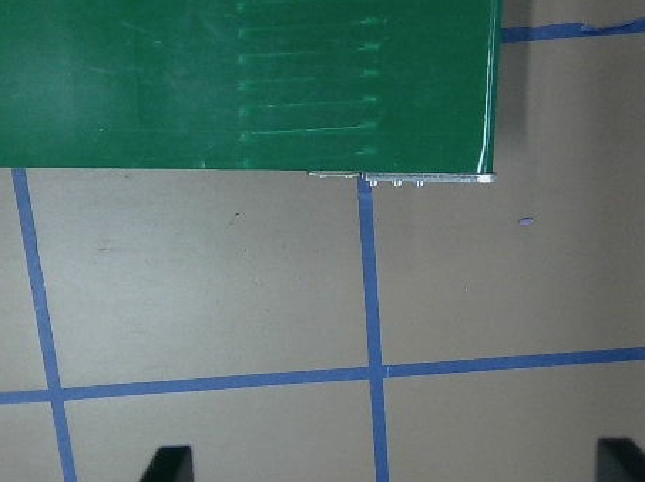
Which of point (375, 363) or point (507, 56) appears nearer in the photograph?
point (507, 56)

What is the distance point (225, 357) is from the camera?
507mm

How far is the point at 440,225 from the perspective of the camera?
0.476 metres

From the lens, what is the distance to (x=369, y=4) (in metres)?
0.375

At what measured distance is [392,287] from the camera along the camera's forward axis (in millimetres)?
490

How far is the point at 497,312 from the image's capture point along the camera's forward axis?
493mm

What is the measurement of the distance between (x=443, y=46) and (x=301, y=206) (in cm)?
15.7

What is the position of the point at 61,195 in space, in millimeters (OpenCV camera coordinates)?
(-186, -33, 476)

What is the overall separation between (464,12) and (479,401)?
0.967ft

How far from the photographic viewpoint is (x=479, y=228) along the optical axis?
476 millimetres

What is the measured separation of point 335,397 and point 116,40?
30.1cm

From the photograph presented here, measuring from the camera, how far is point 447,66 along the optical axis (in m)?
0.381

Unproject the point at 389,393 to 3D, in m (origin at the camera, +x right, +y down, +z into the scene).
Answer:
(0.052, 0.117, 0.512)

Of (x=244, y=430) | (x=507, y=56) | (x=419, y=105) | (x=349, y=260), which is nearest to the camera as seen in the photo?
(x=419, y=105)

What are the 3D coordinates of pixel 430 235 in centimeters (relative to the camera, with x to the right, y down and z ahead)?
(7.9, -0.4, 47.8)

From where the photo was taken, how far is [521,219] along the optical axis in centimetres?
47.4

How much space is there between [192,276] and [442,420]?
221 mm

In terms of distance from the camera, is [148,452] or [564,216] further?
[148,452]

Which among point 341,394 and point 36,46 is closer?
point 36,46

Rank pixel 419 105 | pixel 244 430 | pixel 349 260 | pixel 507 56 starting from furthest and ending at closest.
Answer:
1. pixel 244 430
2. pixel 349 260
3. pixel 507 56
4. pixel 419 105

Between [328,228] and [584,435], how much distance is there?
261mm

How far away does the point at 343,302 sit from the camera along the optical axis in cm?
49.4

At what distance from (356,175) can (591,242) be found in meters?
0.197
